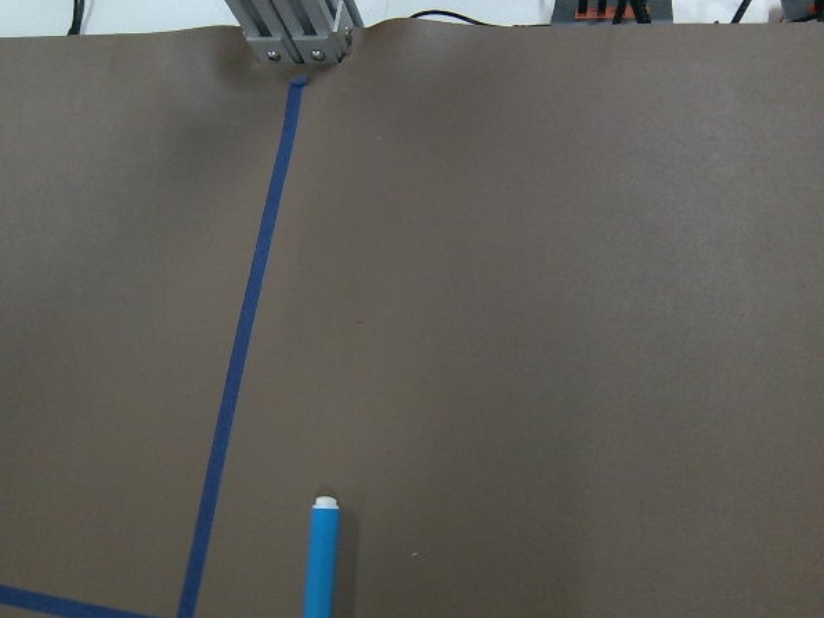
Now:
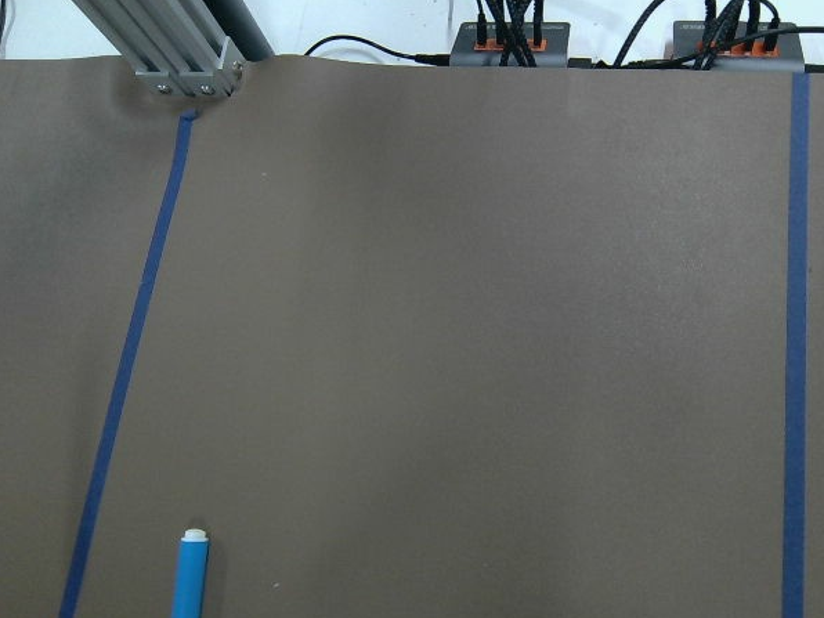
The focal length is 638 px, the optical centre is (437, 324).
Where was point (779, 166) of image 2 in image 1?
out of view
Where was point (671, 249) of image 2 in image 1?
[820, 202]
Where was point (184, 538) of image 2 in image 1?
[315, 505]
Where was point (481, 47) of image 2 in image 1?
[582, 16]
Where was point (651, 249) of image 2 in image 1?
[799, 202]
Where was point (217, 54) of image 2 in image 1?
[332, 16]
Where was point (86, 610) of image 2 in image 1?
[212, 583]
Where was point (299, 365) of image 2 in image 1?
[426, 329]
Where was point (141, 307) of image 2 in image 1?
[257, 274]
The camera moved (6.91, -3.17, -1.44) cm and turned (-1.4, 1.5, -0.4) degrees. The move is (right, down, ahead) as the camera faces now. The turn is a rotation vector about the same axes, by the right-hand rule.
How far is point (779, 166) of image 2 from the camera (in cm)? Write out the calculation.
Same point in image 1: out of view, so can't triangulate
Depth ≈ 37.8 cm
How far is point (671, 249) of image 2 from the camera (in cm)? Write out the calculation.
Same point in image 1: (820, 202)
Lens distortion: small
Without the rotation = (820, 202) rotated by (1.4, -1.5, 0.4) degrees = (800, 190)
Disparity in x = 800 - 671 = 129 px
Pixels from centre = 800 - 437 = 363 px
Depth = (focal length · move right - pixels from centre · move ahead) / disparity = (638 · 6.91 - 363 · (-1.44)) / 129 = (4408.58 - (-522.72)) / 129 = 4931.3 / 129 = 38.2 cm
